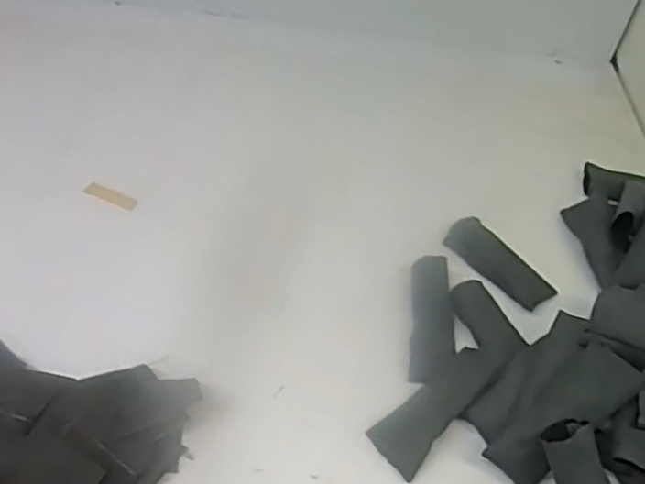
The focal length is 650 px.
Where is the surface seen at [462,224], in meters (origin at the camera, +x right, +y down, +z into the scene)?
(0.126, -0.016, 0.590)

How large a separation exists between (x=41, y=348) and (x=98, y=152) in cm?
22.2

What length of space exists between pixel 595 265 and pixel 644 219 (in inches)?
2.17

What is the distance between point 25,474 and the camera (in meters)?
0.39

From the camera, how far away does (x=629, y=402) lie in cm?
42.2

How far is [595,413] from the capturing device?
1.368 feet

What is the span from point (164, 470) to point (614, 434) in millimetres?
287

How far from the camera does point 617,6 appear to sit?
88.7 cm

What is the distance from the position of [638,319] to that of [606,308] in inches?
0.81

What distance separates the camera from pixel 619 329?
0.43 meters

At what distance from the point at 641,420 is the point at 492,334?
0.13m

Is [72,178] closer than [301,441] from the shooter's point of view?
No

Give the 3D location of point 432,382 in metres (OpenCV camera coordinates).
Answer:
(0.079, 0.101, 0.470)

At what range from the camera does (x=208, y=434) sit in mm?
440

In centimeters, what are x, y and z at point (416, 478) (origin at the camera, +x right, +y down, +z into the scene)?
(6.2, 15.5, 43.0)

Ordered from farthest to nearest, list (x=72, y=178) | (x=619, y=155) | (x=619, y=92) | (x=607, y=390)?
(x=619, y=92), (x=619, y=155), (x=72, y=178), (x=607, y=390)

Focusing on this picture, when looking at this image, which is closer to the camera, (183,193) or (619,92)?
(183,193)

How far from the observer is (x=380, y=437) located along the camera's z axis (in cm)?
44.9

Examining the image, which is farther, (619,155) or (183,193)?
(619,155)

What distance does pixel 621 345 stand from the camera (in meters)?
0.42

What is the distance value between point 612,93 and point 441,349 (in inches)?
17.96

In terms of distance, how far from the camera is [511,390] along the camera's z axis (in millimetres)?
456

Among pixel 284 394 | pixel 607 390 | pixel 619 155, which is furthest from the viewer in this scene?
pixel 619 155
